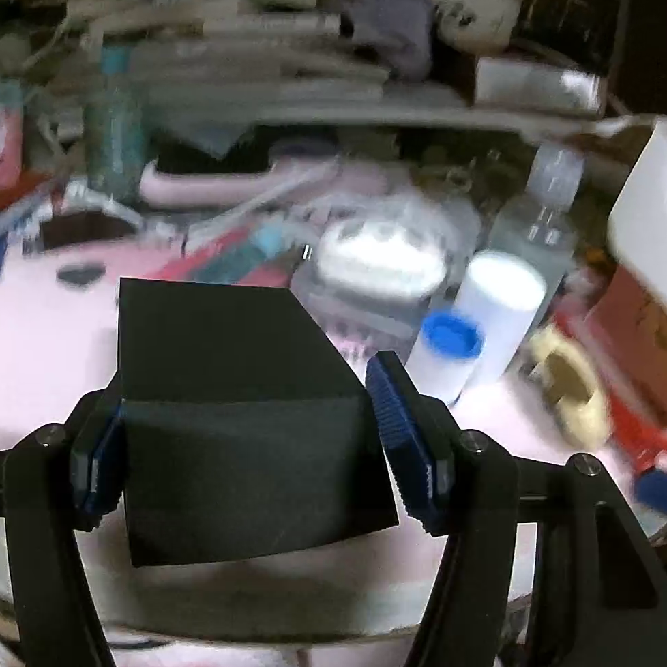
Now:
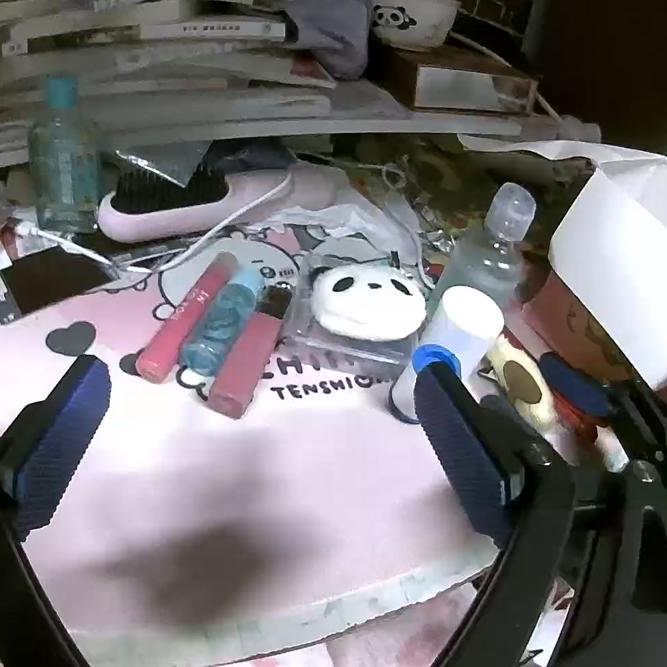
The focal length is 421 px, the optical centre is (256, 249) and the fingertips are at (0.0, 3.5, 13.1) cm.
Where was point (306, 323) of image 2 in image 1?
[319, 286]
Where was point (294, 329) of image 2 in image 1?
[305, 291]
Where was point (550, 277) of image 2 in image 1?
[615, 274]
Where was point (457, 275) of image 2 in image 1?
[496, 244]
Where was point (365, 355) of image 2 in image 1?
[373, 320]
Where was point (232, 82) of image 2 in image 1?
[285, 70]
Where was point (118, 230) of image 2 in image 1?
[155, 193]
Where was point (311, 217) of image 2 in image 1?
[360, 205]
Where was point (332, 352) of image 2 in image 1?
[343, 320]
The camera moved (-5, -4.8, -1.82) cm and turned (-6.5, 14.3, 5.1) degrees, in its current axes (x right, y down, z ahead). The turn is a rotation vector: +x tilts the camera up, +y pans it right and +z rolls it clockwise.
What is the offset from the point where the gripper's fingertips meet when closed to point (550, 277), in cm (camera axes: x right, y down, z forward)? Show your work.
Same point in image 1: (615, 274)
Lens distortion: too large to triangulate
Depth ~ 26.1 cm
Right of the camera ~ 22.2 cm
Down from the camera ~ 2.1 cm
Offset = (right, down, depth) - fingertips = (22.2, 2.1, 26.1) - (0.0, 3.5, 13.1) = (22.2, -1.4, 13.0) cm
Between the fingers? no
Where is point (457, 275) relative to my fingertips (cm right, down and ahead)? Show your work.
Same point in image 1: (496, 244)
Lens distortion: large, but it has little effect on this depth
Without the rotation = (496, 244) rotated by (6.5, -14.3, -5.1) degrees = (370, 184)
Parallax in y = 184 - 275 = -91 px
Pixels from centre = 184 - 249 = -65 px
Depth = (focal length * move down - pixels from centre * move ahead) / parallax = (421 * (-4.8) - (-65) * (-1.82)) / (-91) = (-2020.8 - 118.3) / (-91) = -2139.1 / (-91) = 23.5 cm
Right of the camera ~ 12.2 cm
Down from the camera ~ 1.6 cm
Offset = (right, down, depth) - fingertips = (12.2, 1.6, 23.5) - (0.0, 3.5, 13.1) = (12.2, -1.9, 10.4) cm
Between the fingers? no
